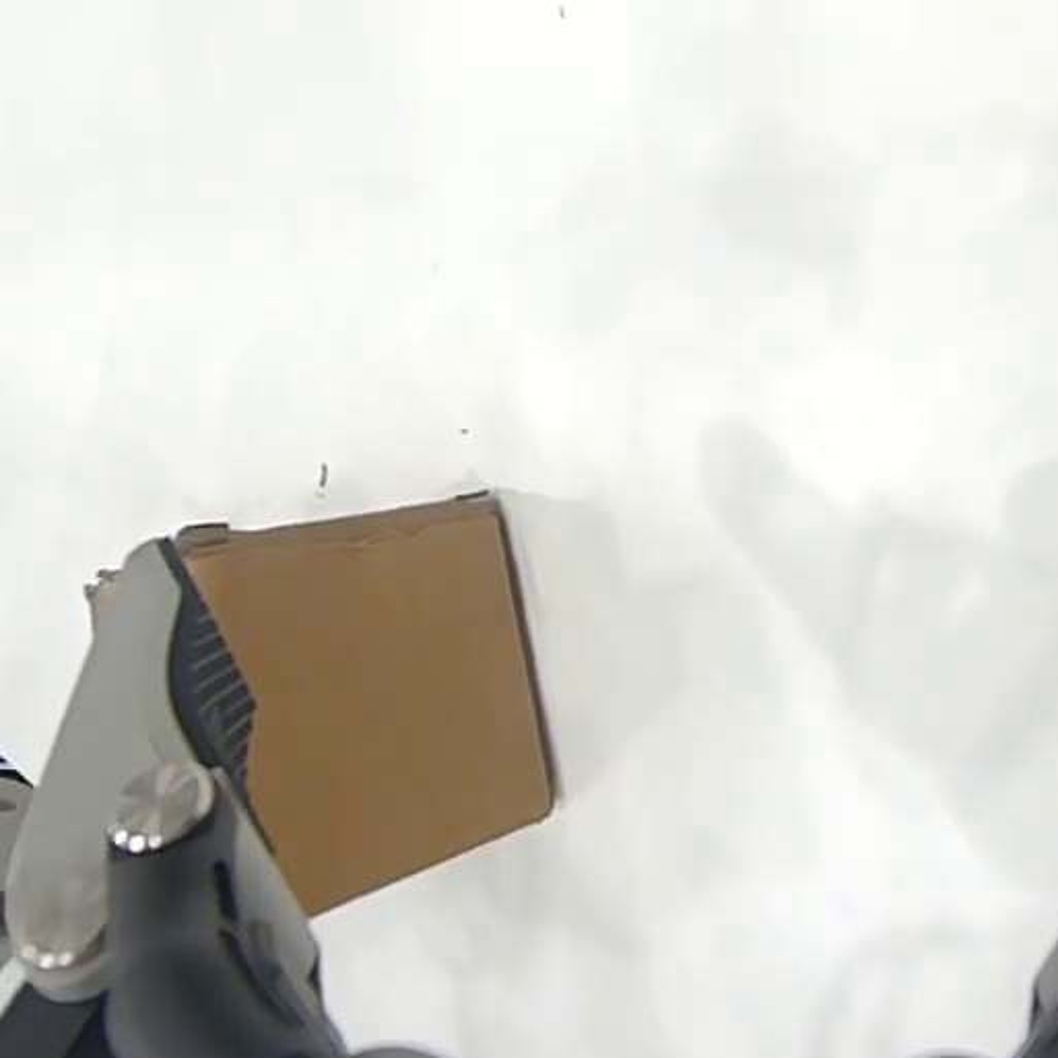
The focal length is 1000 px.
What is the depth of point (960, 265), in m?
0.18
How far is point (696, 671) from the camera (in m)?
0.22
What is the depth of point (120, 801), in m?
0.08
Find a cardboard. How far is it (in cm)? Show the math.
Location: (374, 638)
Edges: (335, 521), (403, 877)
Size in pixels = sqrt((403 - 335)^2 + (877 - 521)^2) = 362 px
Physical size: about 8.4 cm
Distance from the camera = focal length * physical size / size in pixels = 1000 * 8.4 / 362 = 23.2 cm
